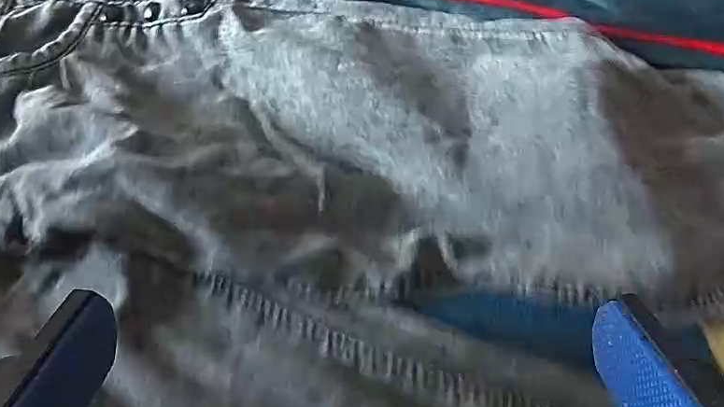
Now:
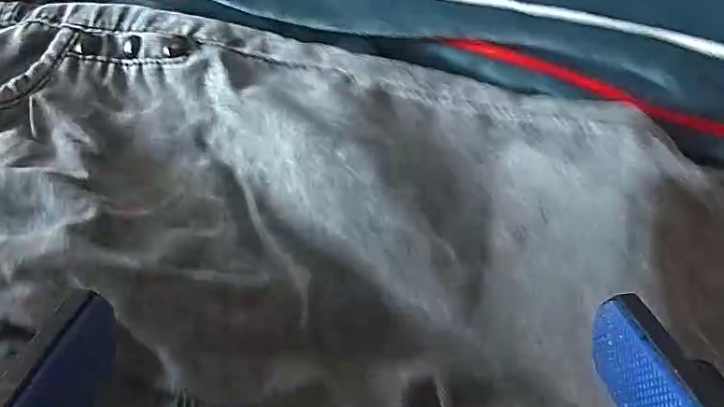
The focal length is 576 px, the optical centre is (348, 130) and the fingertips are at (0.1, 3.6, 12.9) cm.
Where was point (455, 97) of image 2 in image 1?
[430, 25]
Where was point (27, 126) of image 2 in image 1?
[60, 82]
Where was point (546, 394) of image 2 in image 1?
[532, 236]
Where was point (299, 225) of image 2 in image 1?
[308, 138]
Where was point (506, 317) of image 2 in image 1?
[490, 173]
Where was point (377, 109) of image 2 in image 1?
[367, 36]
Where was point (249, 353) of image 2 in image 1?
[276, 228]
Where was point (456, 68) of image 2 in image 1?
[429, 7]
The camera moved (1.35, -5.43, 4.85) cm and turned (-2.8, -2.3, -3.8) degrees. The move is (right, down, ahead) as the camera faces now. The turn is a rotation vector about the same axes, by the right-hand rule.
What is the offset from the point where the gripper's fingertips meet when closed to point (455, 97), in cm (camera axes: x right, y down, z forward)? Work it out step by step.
In image 1: (430, 25)
Lens distortion: small
Corrected for the turn = (430, 25) rotated by (2.8, 2.3, 3.8) degrees = (463, 1)
Parallax in y = 1 - 97 = -96 px
Pixels from centre = 1 - 130 = -129 px
Depth = (focal length · move down - pixels from centre · move ahead) / parallax = (576 · (-5.43) - (-129) · 4.85) / (-96) = (-3127.68 - (-625.65)) / (-96) = -2502.03 / (-96) = 26.1 cm
Right of the camera = (x - centre x) · depth / focal length = (455 - 348) · 26.1 / 576 = 4.8 cm
Down from the camera = (y - centre y) · depth / focal length = (97 - 130) · 26.1 / 576 = -1.5 cm
From the fingertips = (right, down, depth) - fingertips = (4.8, -1.5, 26.1) - (0.1, 3.6, 12.9) = (4.7, -5.1, 13.2) cm
Is that point where the fingertips would close? no
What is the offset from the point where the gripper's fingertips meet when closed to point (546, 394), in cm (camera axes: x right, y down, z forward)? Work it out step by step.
In image 1: (532, 236)
Lens distortion: too large to triangulate
Depth by eye ≈ 16.8 cm
Right of the camera ≈ 6.5 cm
Down from the camera ≈ 8.7 cm
From the fingertips = (right, down, depth) - fingertips = (6.5, 8.7, 16.8) - (0.1, 3.6, 12.9) = (6.4, 5.1, 3.9) cm
Is that point where the fingertips would close? no
